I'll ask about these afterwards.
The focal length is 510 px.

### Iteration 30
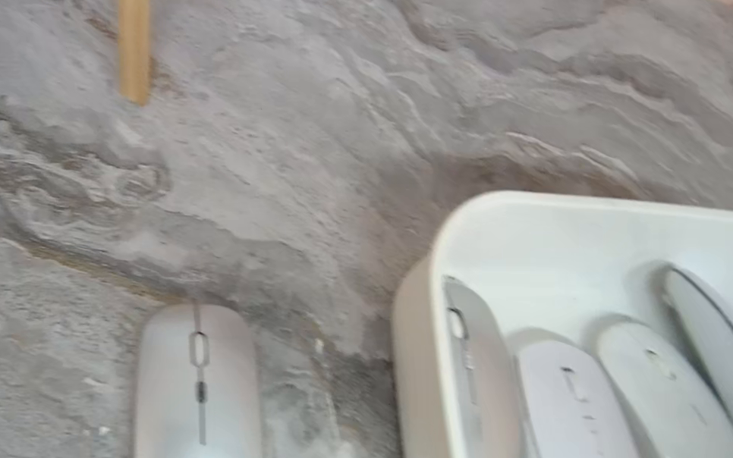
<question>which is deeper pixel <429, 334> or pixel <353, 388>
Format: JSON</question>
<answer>{"answer": "pixel <353, 388>"}</answer>
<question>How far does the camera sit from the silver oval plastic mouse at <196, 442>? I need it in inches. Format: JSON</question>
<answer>{"answer_in": 7.7}</answer>

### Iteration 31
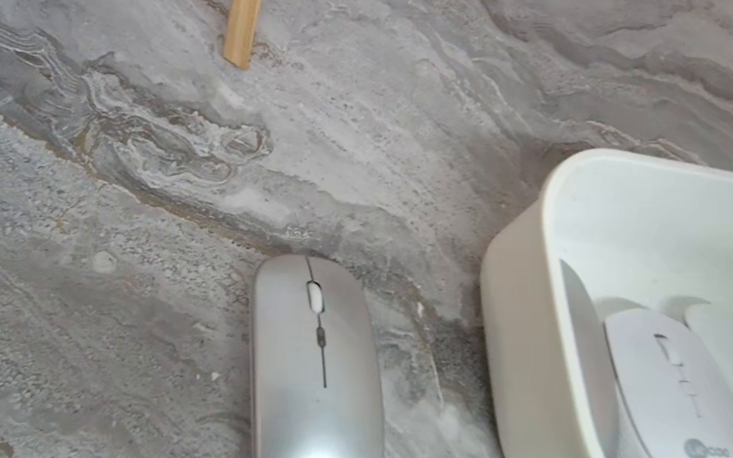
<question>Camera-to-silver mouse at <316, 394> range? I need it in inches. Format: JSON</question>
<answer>{"answer_in": 8.0}</answer>
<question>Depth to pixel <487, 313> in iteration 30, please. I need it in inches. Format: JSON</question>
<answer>{"answer_in": 11.1}</answer>
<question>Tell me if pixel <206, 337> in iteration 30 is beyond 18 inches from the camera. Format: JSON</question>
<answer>{"answer": false}</answer>

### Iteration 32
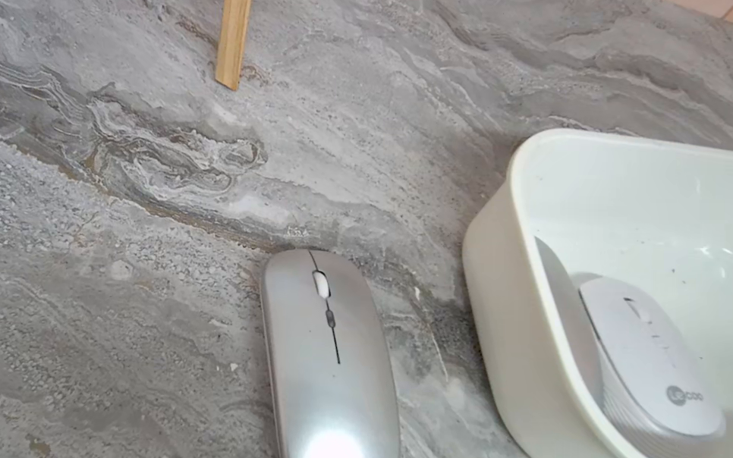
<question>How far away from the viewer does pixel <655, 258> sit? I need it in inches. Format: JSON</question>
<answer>{"answer_in": 14.2}</answer>
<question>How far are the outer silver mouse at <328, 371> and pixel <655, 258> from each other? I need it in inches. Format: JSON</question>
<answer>{"answer_in": 9.4}</answer>
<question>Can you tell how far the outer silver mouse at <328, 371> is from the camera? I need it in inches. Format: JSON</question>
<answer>{"answer_in": 8.6}</answer>
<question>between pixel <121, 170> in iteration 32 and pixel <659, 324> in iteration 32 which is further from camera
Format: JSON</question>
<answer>{"answer": "pixel <659, 324> in iteration 32"}</answer>
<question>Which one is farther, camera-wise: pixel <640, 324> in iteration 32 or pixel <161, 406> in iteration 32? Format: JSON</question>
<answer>{"answer": "pixel <640, 324> in iteration 32"}</answer>
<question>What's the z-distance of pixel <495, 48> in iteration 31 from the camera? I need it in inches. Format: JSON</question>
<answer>{"answer_in": 14.8}</answer>
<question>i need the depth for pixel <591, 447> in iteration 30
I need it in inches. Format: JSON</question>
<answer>{"answer_in": 10.2}</answer>
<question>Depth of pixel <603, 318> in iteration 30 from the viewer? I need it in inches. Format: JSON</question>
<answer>{"answer_in": 12.9}</answer>
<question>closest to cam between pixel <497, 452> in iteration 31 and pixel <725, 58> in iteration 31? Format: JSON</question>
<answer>{"answer": "pixel <497, 452> in iteration 31"}</answer>
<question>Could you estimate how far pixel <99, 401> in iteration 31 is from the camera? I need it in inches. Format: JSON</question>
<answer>{"answer_in": 7.4}</answer>
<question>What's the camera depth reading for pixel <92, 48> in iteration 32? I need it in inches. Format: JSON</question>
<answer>{"answer_in": 11.1}</answer>
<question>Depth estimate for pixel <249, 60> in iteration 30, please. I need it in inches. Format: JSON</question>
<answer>{"answer_in": 12.0}</answer>
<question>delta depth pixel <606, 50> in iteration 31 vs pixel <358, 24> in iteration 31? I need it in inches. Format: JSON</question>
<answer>{"answer_in": 3.4}</answer>
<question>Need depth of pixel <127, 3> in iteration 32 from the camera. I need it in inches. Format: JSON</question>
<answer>{"answer_in": 12.1}</answer>
